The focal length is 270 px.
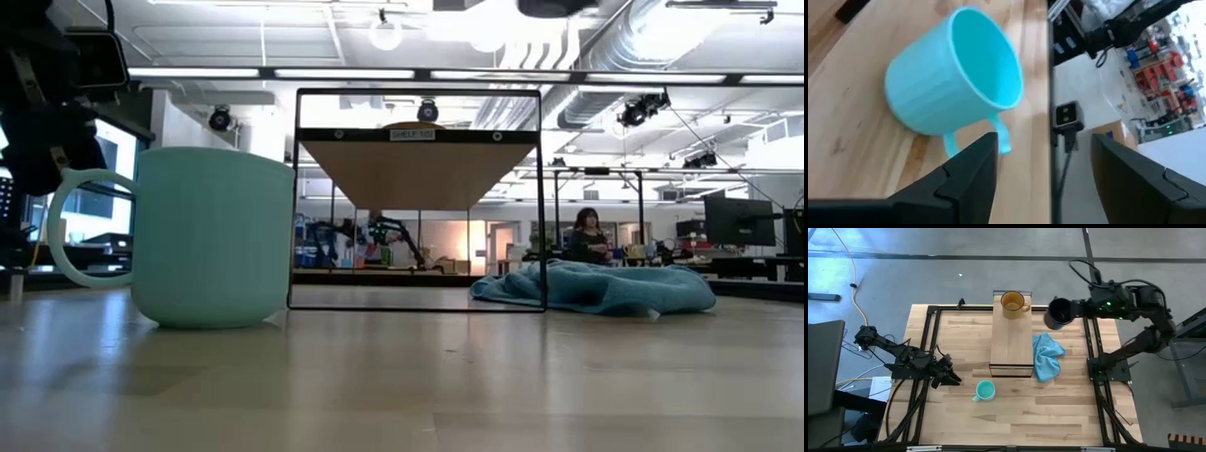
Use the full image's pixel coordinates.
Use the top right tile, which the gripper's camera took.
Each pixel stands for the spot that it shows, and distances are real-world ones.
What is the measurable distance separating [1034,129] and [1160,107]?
14.582 feet

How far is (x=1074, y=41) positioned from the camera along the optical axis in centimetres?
85.2

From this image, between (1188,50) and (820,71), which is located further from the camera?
(1188,50)

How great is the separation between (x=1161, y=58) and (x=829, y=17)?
4.681m

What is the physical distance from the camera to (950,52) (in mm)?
182

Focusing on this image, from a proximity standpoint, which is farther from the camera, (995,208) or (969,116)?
(995,208)

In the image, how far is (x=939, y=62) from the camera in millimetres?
189

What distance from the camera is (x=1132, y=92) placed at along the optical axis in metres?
4.452

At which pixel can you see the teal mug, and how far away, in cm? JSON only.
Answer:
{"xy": [955, 71], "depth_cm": 18.4}

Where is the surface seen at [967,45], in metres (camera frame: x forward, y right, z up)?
(0.246, -0.035, 0.060)

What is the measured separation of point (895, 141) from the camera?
0.770ft

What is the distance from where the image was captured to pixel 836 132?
0.654 ft

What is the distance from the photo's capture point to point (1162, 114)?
414.8 cm

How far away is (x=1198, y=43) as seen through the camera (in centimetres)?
375.6

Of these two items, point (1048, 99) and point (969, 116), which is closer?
point (969, 116)

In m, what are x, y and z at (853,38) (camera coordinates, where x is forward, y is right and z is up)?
(0.233, -0.129, 0.061)

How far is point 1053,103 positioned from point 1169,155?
326.6 centimetres

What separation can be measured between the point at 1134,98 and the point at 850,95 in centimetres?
486.5
